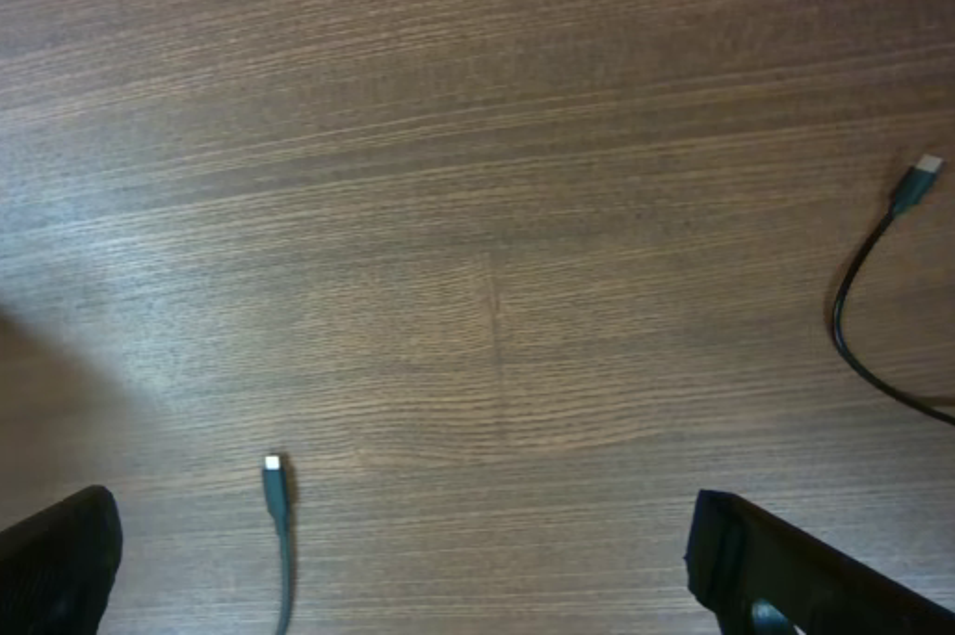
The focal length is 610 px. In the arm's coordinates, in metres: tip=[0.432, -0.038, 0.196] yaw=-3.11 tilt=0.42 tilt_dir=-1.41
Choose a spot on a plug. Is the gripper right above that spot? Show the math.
Plug: pixel (275, 468)
Where the gripper would land: (439, 364)
Offset right in the image ~ -0.084 m
Offset up in the image ~ -0.054 m
Image right, in the arm's axes = (cos(yaw), sin(yaw)) = (cos(-3.11), sin(-3.11)) = (-1.000, -0.032)
Image up, in the arm's axes = (-sin(yaw), cos(yaw)) = (0.032, -1.000)
Move = offset right * image right + offset up * image up = -0.084 * (-1.000, -0.032) + (-0.054) * (0.032, -1.000) = (0.082, 0.057) m
Target = tip + move = (0.432, -0.038) + (0.082, 0.057) = (0.514, 0.019) m
Distance to move = sqrt(0.082**2 + 0.057**2) = 0.100 m
Lined up (within 0.02 m)? 0.100 >= 0.02, so no
